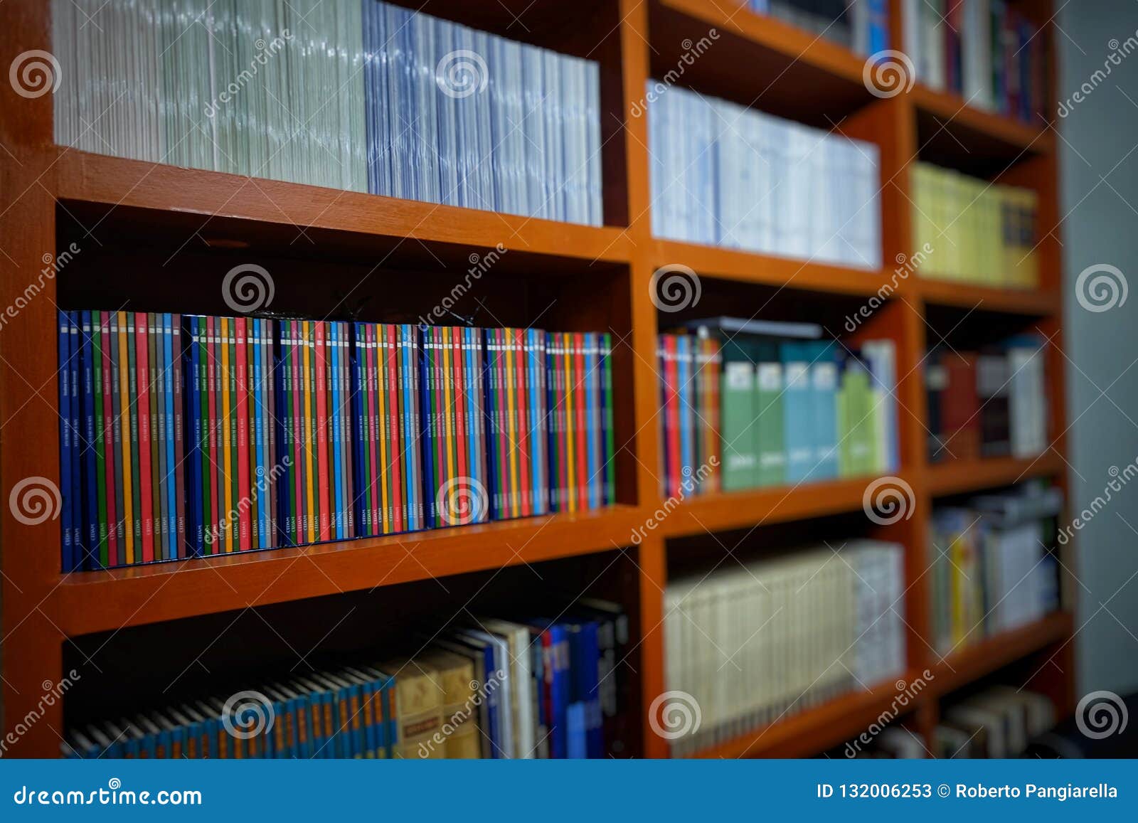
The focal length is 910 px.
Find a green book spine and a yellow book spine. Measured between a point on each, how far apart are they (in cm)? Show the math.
Green book spine: at (100, 437), depth: about 86.3 cm
Yellow book spine: at (125, 435), depth: about 87.6 cm
Gap across the image: about 1.7 cm
Depth gap = 87.6 - 86.3 = 1.3 cm
Total distance = sqrt(gap across the image^2 + depth gap^2) = sqrt(1.7^2 + 1.3^2) = 2.1 cm
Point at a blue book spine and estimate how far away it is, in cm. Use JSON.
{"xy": [65, 447], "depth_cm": 84.5}
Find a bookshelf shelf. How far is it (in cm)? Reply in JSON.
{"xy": [322, 569], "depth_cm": 94.2}
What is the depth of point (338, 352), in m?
1.00
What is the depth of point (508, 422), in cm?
112.2
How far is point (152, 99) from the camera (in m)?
0.89
